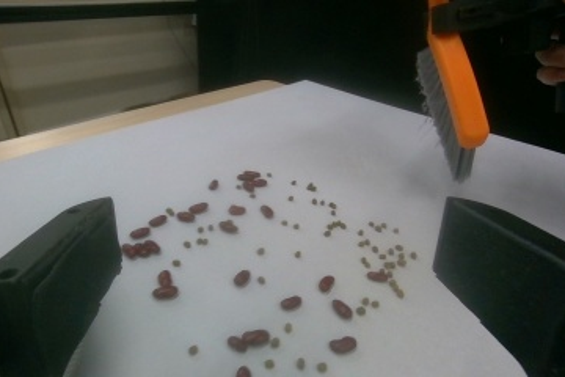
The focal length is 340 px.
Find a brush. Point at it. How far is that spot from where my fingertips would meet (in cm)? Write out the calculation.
Where the fingertips would meet: pixel (270, 211), depth ≈ 11.4 cm
Brush: pixel (446, 76), depth ≈ 28.2 cm
Ahead = object depth − fingertip depth = 28.2 − 11.4 = 16.8 cm
Right of the fingertips ≈ 16.1 cm
Down from the fingertips ≈ -10.1 cm
Distance = √(ahead² + right² + down²) = √(16.8² + 16.1² + (-10.1)²) = 25.4 cm
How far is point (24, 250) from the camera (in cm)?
6.5
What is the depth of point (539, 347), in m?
0.06
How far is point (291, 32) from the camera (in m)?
1.22
